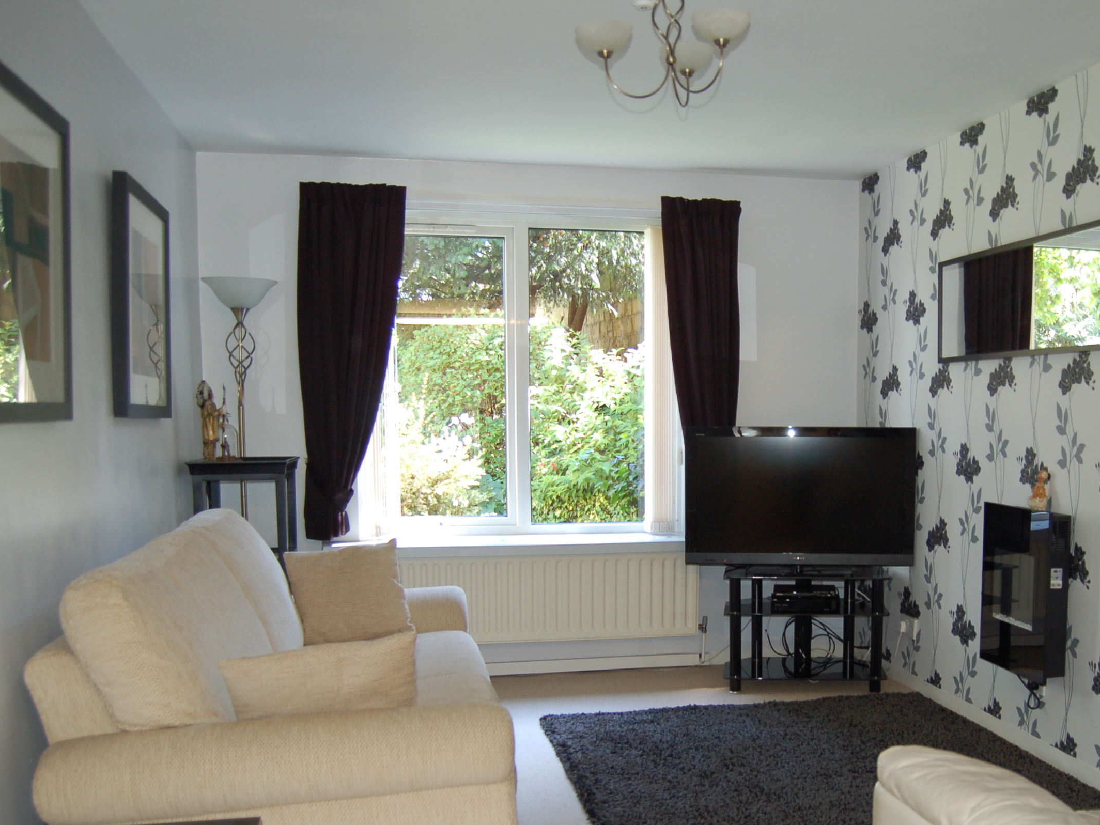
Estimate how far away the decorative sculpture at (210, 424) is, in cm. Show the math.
Edge pixels: (202, 379), (213, 459)
True size ≈ 32.7 cm
Apparent size = √((213 - 202)² + (459 - 379)²) = 81 px
Focal length ≈ 1160 px
Depth = focal length × true size / apparent size = 1160 × 32.7 / 81 = 468.3 cm
